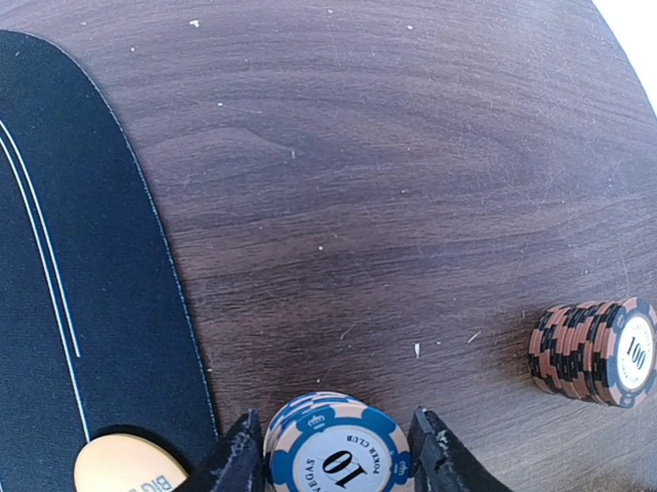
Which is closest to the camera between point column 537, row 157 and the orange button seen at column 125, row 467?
The orange button seen at column 125, row 467 is the nearer one.
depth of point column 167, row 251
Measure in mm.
110 millimetres from the camera.
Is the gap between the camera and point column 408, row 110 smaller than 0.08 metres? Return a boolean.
false
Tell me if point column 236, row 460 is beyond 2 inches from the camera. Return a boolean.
true
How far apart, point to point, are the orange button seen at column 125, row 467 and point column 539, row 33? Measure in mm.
Somewhere around 309 millimetres.
